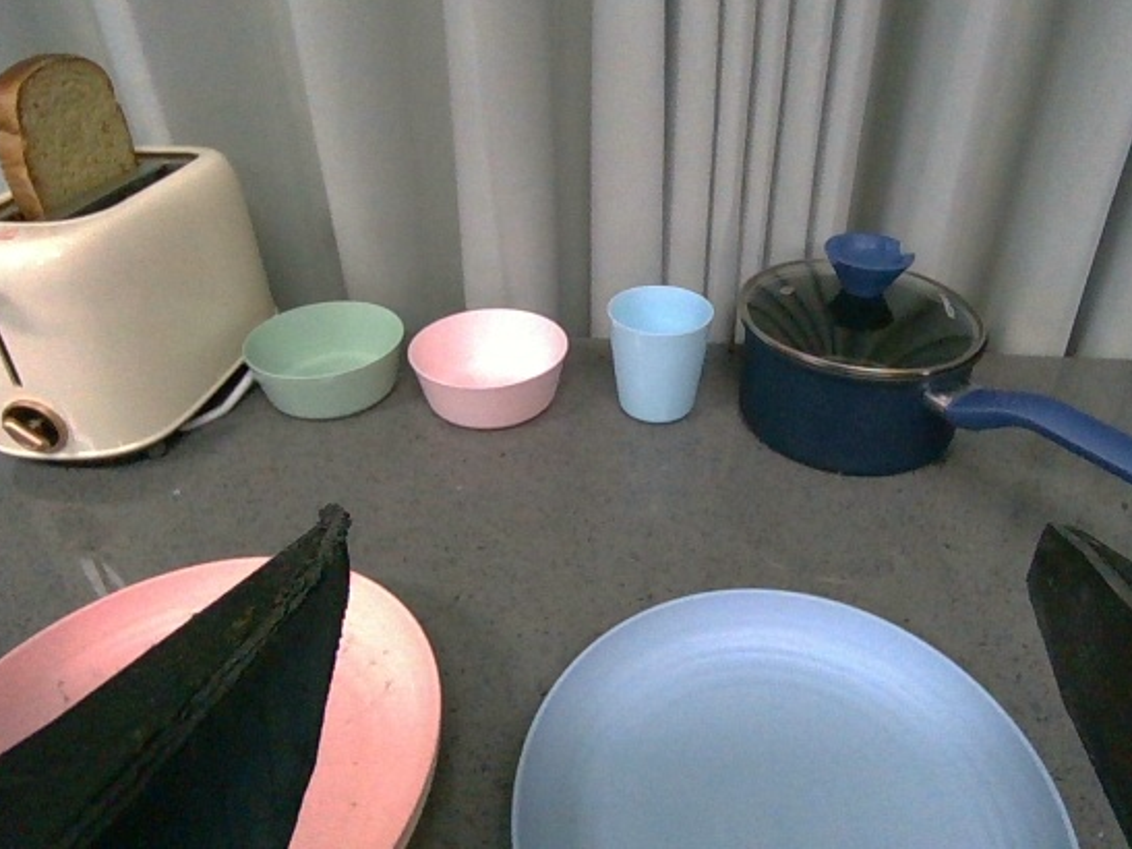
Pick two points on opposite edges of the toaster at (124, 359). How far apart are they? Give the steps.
Physical size: about 15.7 cm
Edges: (76, 210), (153, 447)
Size in the image = sqrt((153 - 76)^2 + (447 - 210)^2) = 249 px
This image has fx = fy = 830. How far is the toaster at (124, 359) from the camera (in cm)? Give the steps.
Depth = focal length * physical size / size in the image = 830 * 15.7 / 249 = 52.3 cm
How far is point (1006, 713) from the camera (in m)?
0.40
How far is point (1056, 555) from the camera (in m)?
0.10
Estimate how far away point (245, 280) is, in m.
0.65
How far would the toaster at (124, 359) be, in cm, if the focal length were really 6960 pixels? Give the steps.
Depth = focal length * physical size / size in the image = 6960 * 15.7 / 249 = 438.8 cm
